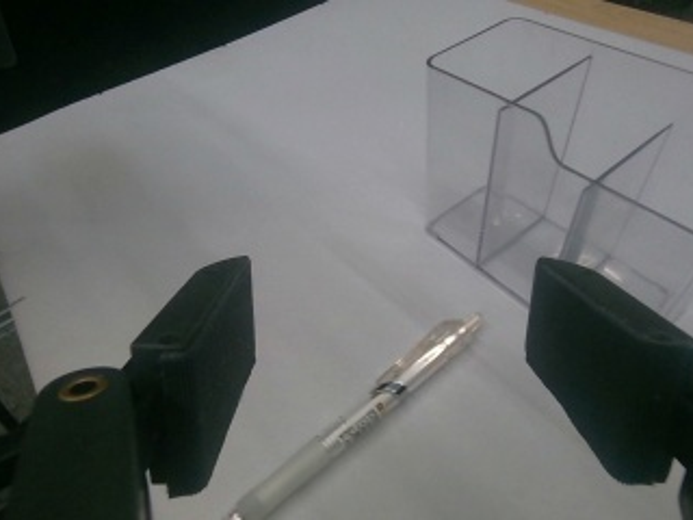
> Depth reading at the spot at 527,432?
Approximately 196 millimeters.
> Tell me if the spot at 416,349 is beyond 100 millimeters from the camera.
Yes.
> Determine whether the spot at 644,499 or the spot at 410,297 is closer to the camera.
The spot at 644,499.
